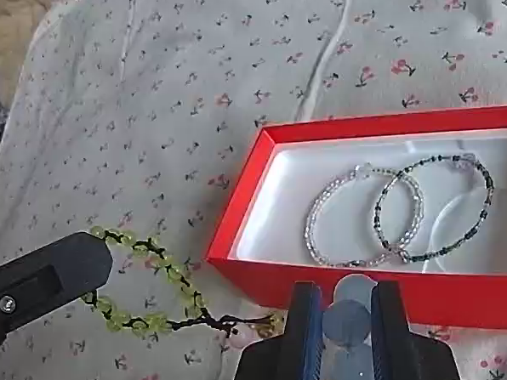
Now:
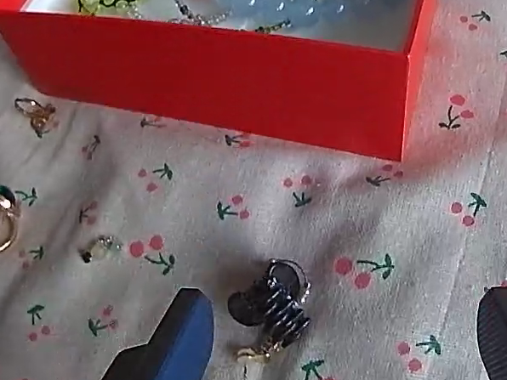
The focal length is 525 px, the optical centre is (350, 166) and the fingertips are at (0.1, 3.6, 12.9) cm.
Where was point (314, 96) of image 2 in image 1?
[496, 303]
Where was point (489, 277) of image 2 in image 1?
out of view
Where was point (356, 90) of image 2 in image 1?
out of view
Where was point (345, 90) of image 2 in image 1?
out of view
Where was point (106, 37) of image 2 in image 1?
[324, 280]
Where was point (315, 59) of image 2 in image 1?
[494, 284]
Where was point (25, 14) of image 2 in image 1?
[247, 262]
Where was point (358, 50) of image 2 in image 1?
out of view
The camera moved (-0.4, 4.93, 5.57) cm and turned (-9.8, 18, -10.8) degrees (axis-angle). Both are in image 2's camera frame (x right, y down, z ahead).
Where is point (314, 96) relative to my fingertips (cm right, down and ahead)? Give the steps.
Match in image 1: (496, 303)
Lens distortion: too large to triangulate
Depth by eye ≈ 17.5 cm
Right of the camera = (x - centre x) · depth / focal length = (314 - 350) · 17.5 / 525 = -1.2 cm
Down from the camera = (y - centre y) · depth / focal length = (96 - 166) · 17.5 / 525 = -2.3 cm
Offset = (right, down, depth) - fingertips = (-1.2, -2.3, 17.5) - (0.1, 3.6, 12.9) = (-1.3, -5.9, 4.6) cm
Would the fingertips close on that exact spot? no
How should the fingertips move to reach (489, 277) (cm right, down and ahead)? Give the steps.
Match in image 1: out of view, so can't triangulate
Depth by eye ≈ 17.0 cm
Right of the camera ≈ 4.7 cm
Down from the camera ≈ 3.8 cm
Offset = (right, down, depth) - fingertips = (4.7, 3.8, 17.0) - (0.1, 3.6, 12.9) = (4.6, 0.2, 4.1) cm
Would the fingertips close on that exact spot? no
